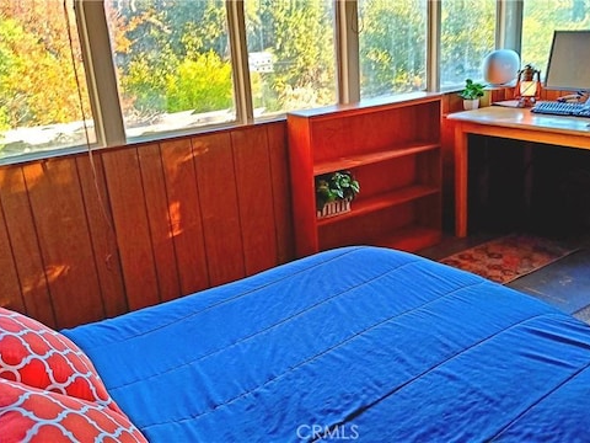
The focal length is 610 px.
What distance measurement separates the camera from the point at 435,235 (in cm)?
390

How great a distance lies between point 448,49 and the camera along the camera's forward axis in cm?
400

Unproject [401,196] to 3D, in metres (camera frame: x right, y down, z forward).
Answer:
(0.66, -0.16, 3.75)

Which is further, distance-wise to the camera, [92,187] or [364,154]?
[364,154]

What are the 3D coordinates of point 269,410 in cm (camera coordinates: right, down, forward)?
(-6, 43, 139)

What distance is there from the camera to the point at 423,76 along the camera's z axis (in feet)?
12.9

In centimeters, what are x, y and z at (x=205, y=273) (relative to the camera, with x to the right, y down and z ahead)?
(-46, 27, 318)

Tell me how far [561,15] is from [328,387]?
11.7ft

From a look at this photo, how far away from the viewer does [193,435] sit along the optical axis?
1.33 meters

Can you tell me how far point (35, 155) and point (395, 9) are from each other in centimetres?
224

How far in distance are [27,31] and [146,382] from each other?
5.53 ft

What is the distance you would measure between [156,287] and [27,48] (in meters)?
1.22

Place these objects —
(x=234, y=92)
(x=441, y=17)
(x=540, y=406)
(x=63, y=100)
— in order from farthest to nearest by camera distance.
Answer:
(x=441, y=17) > (x=234, y=92) > (x=63, y=100) > (x=540, y=406)

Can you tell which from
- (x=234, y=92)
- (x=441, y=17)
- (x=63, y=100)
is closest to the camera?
(x=63, y=100)

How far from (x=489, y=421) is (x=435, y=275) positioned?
0.74 meters

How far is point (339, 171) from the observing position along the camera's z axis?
3.46m

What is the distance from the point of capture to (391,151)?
3.61 m

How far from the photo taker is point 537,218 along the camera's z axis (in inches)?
161

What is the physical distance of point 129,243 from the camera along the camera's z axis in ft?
9.54

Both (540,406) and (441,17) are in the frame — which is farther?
(441,17)

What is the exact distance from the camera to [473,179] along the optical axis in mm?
4054

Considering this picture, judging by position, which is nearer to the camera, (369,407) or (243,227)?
(369,407)

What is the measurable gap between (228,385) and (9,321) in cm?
54
